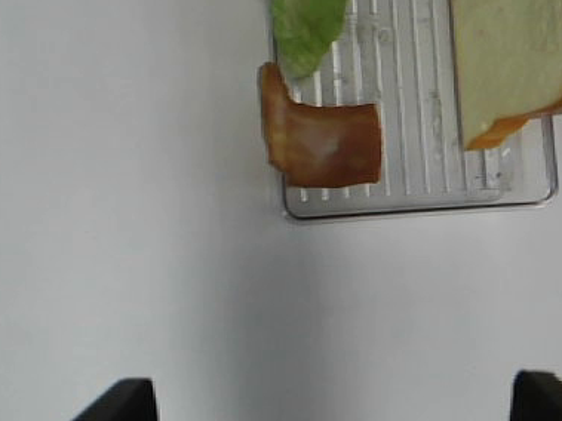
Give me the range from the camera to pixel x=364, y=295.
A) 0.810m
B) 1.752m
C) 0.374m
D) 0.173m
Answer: C)
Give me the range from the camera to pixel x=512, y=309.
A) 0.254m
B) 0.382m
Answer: B)
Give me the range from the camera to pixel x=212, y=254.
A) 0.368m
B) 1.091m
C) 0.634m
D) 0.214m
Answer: A)
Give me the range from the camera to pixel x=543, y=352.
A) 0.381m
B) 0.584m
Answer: A)
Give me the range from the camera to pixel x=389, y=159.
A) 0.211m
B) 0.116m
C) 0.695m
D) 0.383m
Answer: D)
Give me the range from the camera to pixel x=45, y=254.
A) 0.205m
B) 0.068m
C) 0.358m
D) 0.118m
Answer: C)
